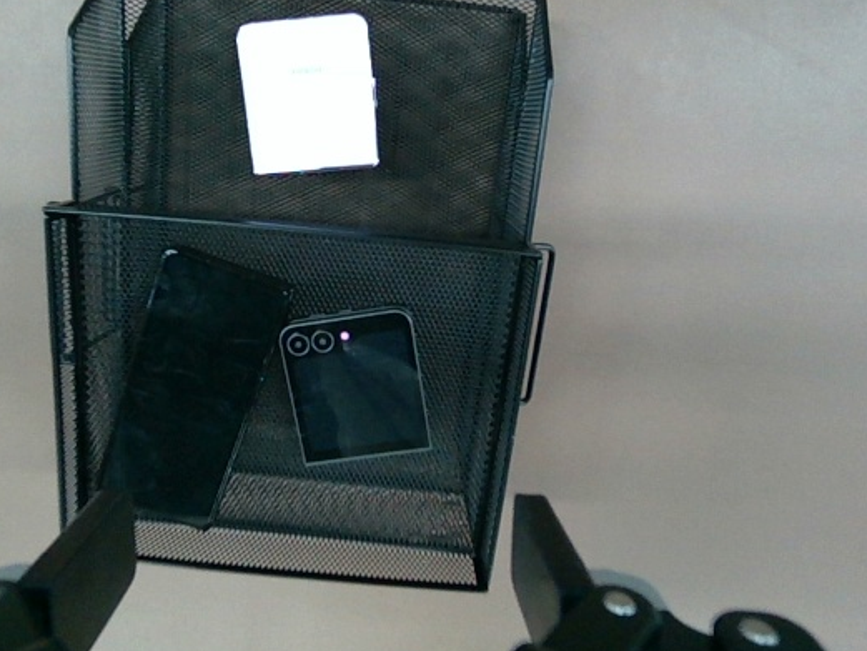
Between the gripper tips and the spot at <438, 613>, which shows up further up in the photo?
The gripper tips

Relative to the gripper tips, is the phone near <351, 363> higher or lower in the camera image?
Higher

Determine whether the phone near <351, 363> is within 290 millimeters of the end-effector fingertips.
Yes

